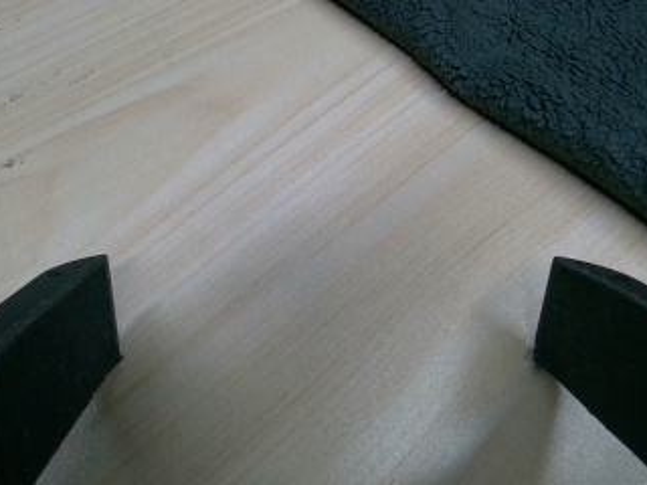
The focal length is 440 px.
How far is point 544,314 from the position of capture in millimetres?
91

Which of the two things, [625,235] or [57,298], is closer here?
[57,298]

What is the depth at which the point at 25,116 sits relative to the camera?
12.5 centimetres

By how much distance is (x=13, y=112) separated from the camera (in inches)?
4.93

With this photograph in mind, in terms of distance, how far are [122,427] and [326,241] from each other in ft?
0.208

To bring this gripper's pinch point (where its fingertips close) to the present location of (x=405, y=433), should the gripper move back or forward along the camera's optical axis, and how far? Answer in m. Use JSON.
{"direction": "back", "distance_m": 0.019}

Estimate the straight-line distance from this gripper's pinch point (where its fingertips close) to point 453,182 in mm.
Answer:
44

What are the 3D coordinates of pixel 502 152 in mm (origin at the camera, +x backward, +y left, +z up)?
(-130, -51, 26)

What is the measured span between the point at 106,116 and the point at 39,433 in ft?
0.321

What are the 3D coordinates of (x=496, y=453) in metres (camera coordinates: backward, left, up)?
(-0.094, -0.036, -0.044)

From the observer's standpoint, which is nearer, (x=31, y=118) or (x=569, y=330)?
(x=569, y=330)

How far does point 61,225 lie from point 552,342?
0.387ft

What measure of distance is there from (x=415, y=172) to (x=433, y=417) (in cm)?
6.4

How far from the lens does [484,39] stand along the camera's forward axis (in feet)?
0.459

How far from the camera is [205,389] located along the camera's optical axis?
0.095 m

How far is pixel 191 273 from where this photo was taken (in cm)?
10.6

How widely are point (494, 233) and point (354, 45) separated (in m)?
0.077

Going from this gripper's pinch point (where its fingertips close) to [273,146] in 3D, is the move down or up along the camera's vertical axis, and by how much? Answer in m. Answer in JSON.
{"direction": "up", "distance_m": 0.035}

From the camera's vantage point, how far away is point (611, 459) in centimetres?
9.5

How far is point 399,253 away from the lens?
0.113m

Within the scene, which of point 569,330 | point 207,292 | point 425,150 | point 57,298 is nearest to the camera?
point 57,298

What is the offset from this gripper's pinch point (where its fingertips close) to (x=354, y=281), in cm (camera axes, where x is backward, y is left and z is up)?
(0.5, -0.7, -0.2)

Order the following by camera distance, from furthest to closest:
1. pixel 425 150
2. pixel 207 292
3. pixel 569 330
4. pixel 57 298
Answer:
pixel 425 150, pixel 207 292, pixel 569 330, pixel 57 298

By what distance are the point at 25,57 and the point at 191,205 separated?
3.27 inches

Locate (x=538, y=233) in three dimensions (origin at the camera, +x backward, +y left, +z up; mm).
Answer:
(-119, -56, 2)

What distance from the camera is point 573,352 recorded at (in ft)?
0.271

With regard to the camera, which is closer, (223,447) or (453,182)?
(223,447)
